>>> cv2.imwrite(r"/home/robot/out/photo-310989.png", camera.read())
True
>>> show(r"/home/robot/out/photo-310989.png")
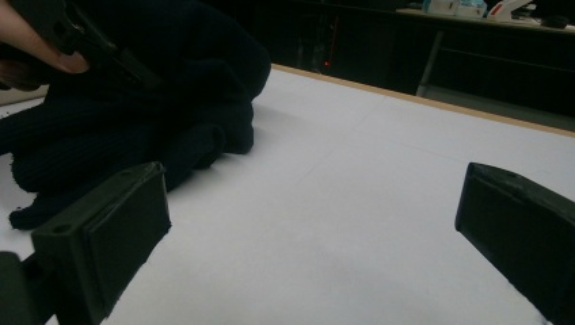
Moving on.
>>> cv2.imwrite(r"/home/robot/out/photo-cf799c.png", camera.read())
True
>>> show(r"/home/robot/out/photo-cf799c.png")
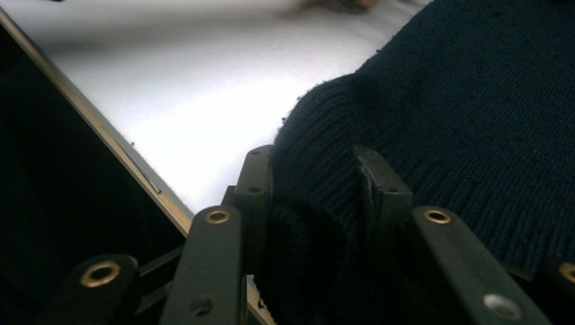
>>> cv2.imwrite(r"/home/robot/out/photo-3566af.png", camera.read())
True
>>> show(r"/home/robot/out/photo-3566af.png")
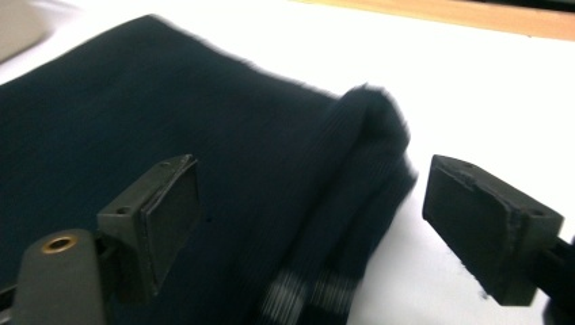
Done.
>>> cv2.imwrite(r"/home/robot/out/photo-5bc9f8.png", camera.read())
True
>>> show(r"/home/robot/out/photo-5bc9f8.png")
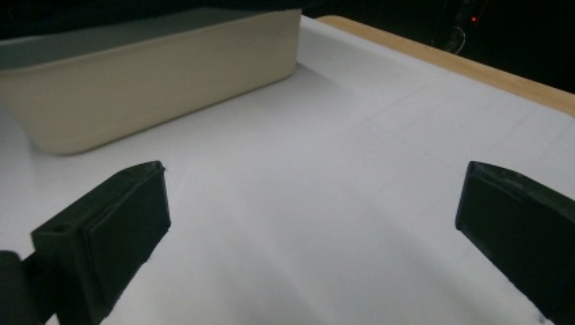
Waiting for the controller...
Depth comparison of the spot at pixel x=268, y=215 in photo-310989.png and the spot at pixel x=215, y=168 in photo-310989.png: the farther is the spot at pixel x=215, y=168 in photo-310989.png.
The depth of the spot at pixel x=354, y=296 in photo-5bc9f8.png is 5.8 inches.
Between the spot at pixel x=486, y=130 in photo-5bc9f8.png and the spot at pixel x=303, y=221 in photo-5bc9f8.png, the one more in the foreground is the spot at pixel x=303, y=221 in photo-5bc9f8.png.
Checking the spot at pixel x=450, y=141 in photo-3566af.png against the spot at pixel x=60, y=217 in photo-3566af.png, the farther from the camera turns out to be the spot at pixel x=450, y=141 in photo-3566af.png.
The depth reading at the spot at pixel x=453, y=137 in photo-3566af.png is 7.2 inches.
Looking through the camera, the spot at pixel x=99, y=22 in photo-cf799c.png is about 7.1 inches away.
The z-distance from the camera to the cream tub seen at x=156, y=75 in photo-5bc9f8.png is 8.7 inches.
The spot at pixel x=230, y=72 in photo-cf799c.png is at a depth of 6.9 inches.
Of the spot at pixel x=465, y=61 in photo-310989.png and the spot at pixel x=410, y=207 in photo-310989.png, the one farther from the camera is the spot at pixel x=465, y=61 in photo-310989.png.
